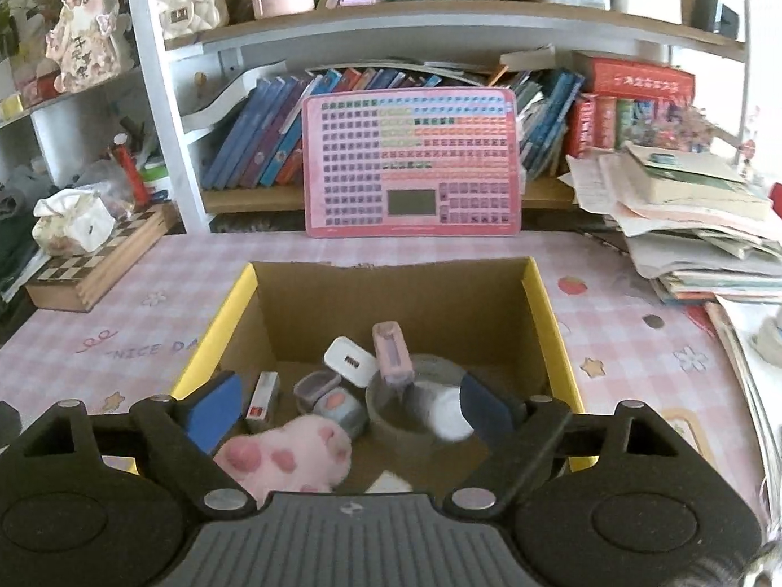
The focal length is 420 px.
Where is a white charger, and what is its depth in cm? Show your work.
Position in the image: (348, 359)
Endpoints: (329, 346), (373, 377)
Size in the image = sqrt((373 - 329)^2 + (377 - 346)^2) = 54 px
True size: about 4.3 cm
Depth = focal length * true size / size in the image = 420 * 4.3 / 54 = 33.4 cm
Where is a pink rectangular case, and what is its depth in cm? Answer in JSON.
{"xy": [391, 352], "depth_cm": 32.4}
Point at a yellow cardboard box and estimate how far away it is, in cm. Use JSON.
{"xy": [543, 307], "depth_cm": 26.5}
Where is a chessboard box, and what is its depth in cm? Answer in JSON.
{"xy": [97, 262], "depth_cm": 55.9}
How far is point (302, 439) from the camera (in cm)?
25.6
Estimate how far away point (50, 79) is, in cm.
63.7
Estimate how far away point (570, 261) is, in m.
0.505
